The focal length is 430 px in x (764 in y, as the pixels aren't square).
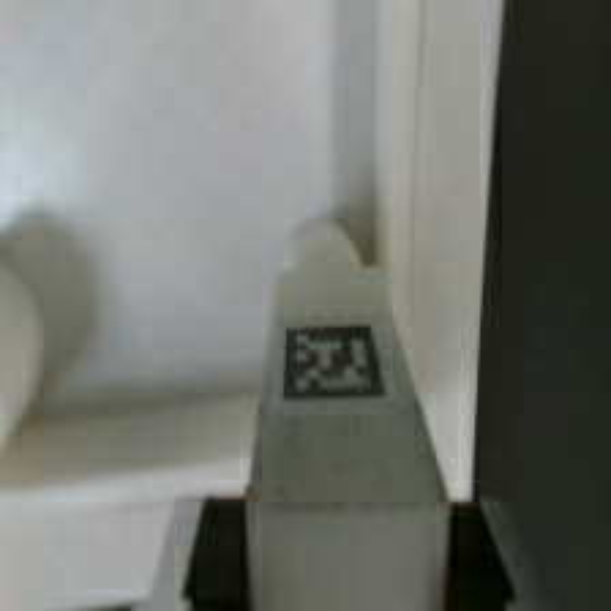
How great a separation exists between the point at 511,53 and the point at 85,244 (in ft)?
0.48

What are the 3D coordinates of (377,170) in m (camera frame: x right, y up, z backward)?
(0.023, 0.024, -0.144)

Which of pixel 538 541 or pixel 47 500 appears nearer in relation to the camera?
pixel 47 500

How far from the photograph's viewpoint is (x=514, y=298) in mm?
158

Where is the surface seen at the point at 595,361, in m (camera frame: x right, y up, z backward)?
(0.108, -0.013, -0.163)

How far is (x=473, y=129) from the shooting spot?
11.9cm

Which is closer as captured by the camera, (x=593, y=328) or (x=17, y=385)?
(x=17, y=385)

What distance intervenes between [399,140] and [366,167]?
0.087ft

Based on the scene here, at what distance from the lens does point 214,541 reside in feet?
0.25

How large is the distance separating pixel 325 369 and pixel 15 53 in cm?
12.2

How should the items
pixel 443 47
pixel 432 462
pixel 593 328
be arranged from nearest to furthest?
pixel 432 462 < pixel 443 47 < pixel 593 328

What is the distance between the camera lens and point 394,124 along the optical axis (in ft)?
0.39

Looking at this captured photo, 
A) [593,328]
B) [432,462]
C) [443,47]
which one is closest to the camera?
[432,462]

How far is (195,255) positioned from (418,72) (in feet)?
0.27

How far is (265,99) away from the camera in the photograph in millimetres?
141

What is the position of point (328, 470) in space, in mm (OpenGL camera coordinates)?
(3, -15, -67)

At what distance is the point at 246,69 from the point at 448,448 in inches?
3.71

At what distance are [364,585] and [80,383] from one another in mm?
129

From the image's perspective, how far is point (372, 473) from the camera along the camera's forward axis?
0.07 m

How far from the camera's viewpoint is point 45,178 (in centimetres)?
14.3

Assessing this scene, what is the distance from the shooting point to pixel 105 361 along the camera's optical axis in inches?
6.12

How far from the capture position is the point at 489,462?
0.17 meters
